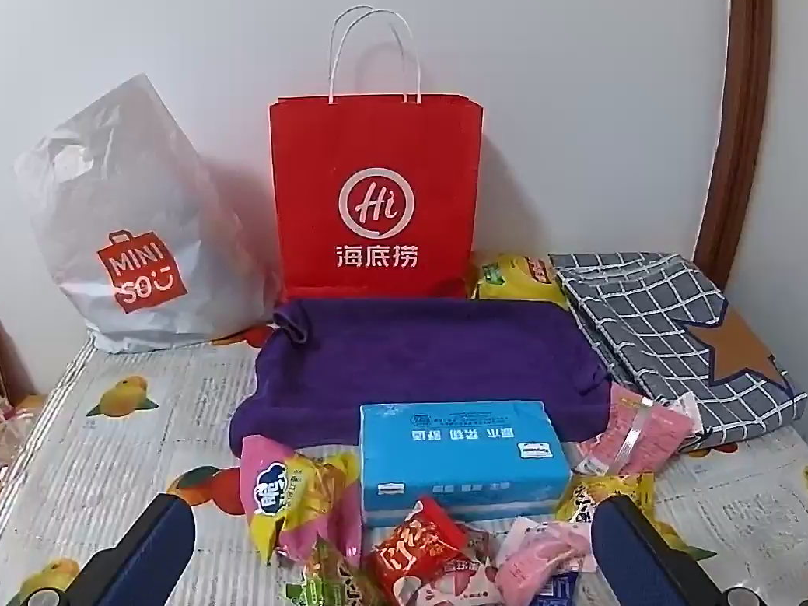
toward the purple towel at (335,357), the camera-relative depth direction for the blue tissue box at (487,459): farther
The vertical direction in the picture that takes the purple towel at (335,357) to the blue tissue box at (487,459) is down.
For the purple towel at (335,357) to get to the blue tissue box at (487,459), it must be dragged across the image to the right.
